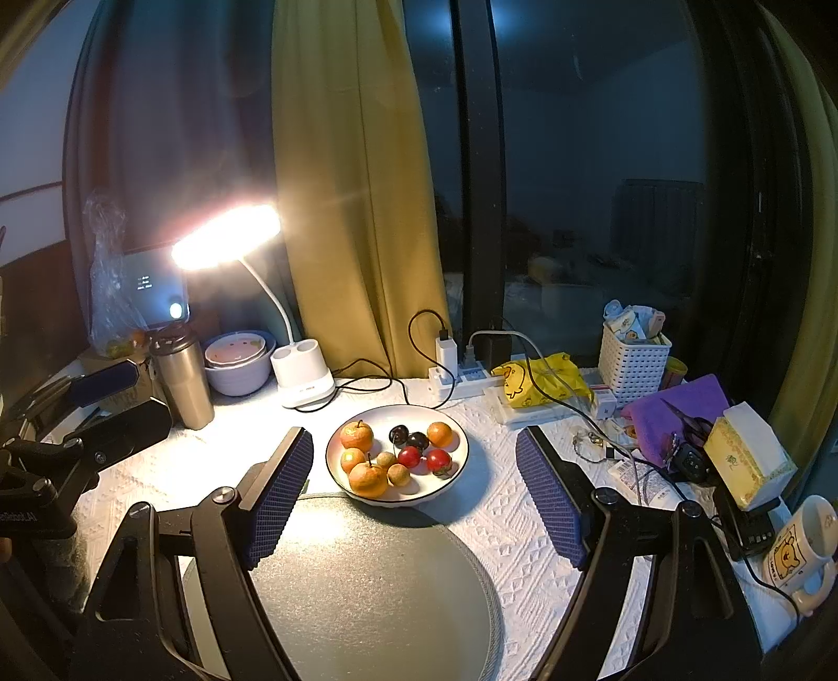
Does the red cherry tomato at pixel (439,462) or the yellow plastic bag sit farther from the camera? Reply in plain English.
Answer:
The yellow plastic bag, by depth.
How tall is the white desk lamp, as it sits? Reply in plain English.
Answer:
Its top is 31 cm up.
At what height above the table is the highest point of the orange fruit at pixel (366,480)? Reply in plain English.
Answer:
Its top is 4 cm up.
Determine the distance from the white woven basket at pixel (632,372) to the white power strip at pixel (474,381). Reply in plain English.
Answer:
Approximately 26 cm.
